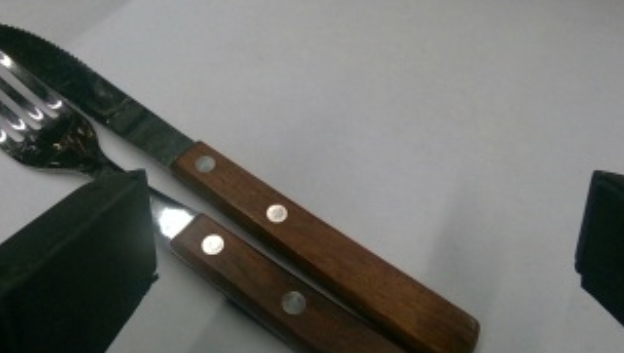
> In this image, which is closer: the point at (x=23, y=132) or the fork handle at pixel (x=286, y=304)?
fork handle at pixel (x=286, y=304)
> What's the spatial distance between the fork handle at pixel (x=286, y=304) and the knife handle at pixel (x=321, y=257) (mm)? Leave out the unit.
15
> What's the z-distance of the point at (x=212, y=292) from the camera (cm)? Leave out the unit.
12.3
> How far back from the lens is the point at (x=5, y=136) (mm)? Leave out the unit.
142
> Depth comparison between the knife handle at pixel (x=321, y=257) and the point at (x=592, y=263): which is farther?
knife handle at pixel (x=321, y=257)
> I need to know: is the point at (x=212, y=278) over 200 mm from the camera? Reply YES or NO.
NO
